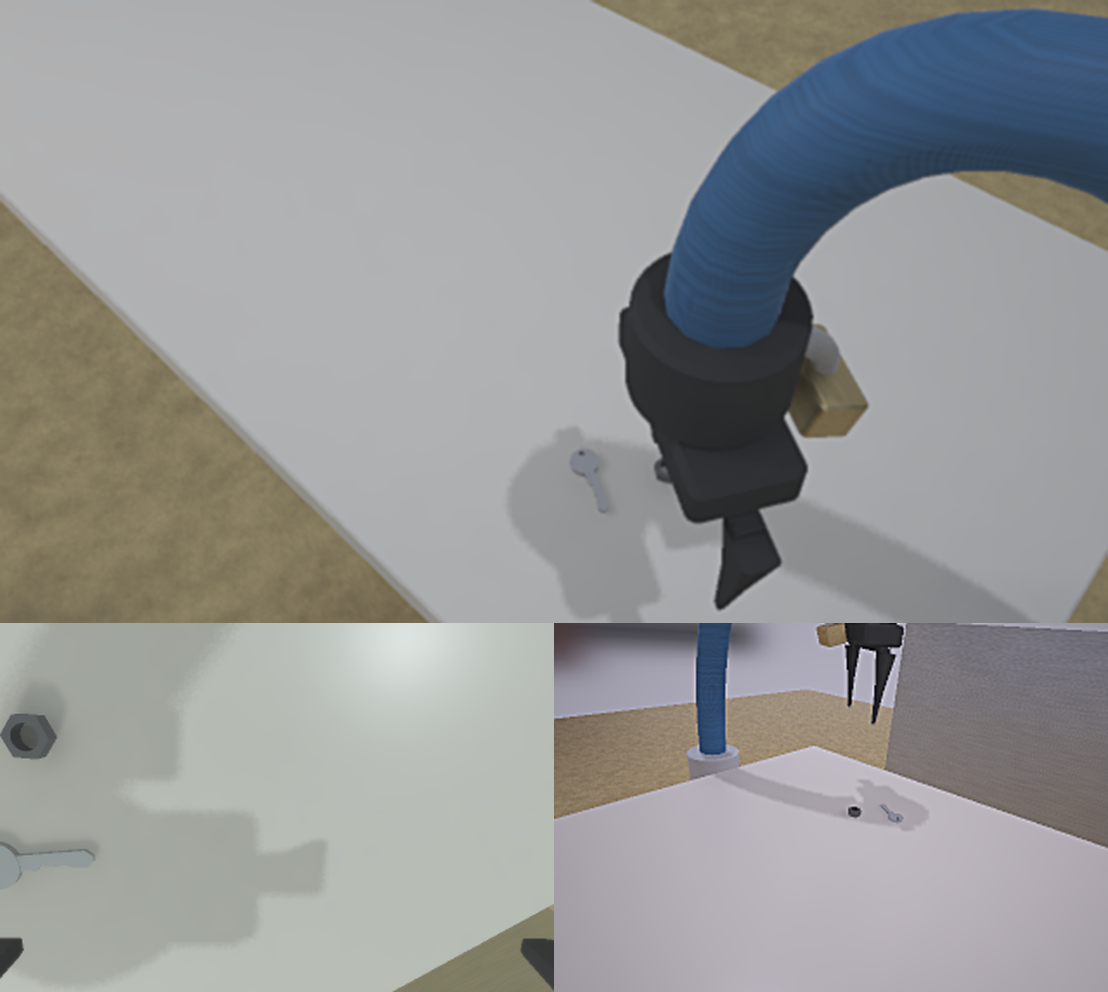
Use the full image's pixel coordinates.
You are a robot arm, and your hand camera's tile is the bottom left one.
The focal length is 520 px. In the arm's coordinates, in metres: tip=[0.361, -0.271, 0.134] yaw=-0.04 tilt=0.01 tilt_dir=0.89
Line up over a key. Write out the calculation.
Key: at (15, 863)
Going straight down, the gripper lands at: (270, 809)
Error right in the picture ≈ -0.106 m
Error up in the picture ≈ -0.022 m
Picture right, in the arm's axes = (cos(yaw), sin(yaw)) = (cos(-0.04), sin(-0.04)) = (0.999, -0.040)
Picture up, in the arm's axes = (-sin(yaw), cos(yaw)) = (0.040, 0.999)
Move = error right × picture right + error up × picture up = -0.106 × (0.999, -0.040) + (-0.022) × (0.040, 0.999) = (-0.107, -0.018) m
Goal = tip + move = (0.361, -0.271) + (-0.107, -0.018) = (0.254, -0.289) m
Distance to move = √((-0.107)² + (-0.018)²) = 0.109 m
Lined up already (within 0.02 m)? 0.109 ≥ 0.02, so no
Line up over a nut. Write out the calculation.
Nut: at (17, 743)
Going straight down, the gripper lands at: (270, 809)
Error right in the picture ≈ -0.098 m
Error up in the picture ≈ 0.027 m
Picture right, in the arm's axes = (cos(yaw), sin(yaw)) = (cos(-0.04), sin(-0.04)) = (0.999, -0.040)
Picture up, in the arm's axes = (-sin(yaw), cos(yaw)) = (0.040, 0.999)
Move = error right × picture right + error up × picture up = -0.098 × (0.999, -0.040) + 0.027 × (0.040, 0.999) = (-0.097, 0.031) m
Goal = tip + move = (0.361, -0.271) + (-0.097, 0.031) = (0.264, -0.240) m
Distance to move = √((-0.097)² + 0.031²) = 0.102 m
Lined up already (within 0.02 m)? 0.102 ≥ 0.02, so no
